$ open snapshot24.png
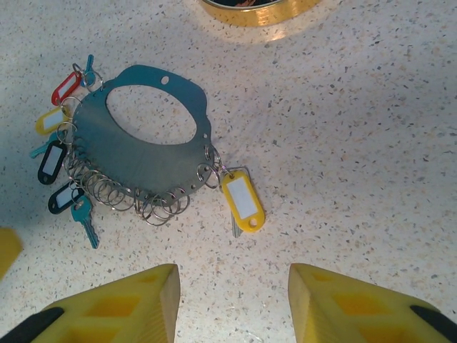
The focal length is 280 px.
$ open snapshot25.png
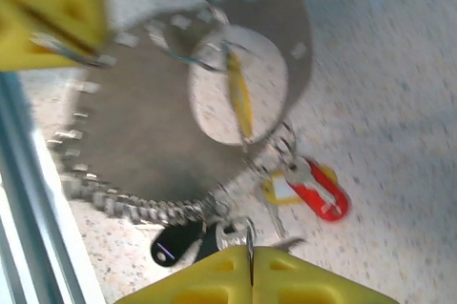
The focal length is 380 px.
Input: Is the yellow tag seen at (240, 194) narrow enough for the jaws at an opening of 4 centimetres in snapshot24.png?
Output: Yes.
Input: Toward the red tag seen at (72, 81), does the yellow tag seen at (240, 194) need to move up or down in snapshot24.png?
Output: up
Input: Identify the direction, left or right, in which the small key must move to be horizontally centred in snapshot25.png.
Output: left
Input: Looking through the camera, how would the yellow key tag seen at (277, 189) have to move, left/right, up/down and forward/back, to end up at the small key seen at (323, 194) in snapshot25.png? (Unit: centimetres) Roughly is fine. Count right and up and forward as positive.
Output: (+3, +0, -1)
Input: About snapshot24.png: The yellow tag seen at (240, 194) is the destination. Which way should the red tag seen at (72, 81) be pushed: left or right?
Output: right
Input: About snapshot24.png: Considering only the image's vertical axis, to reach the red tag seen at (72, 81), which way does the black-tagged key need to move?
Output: up
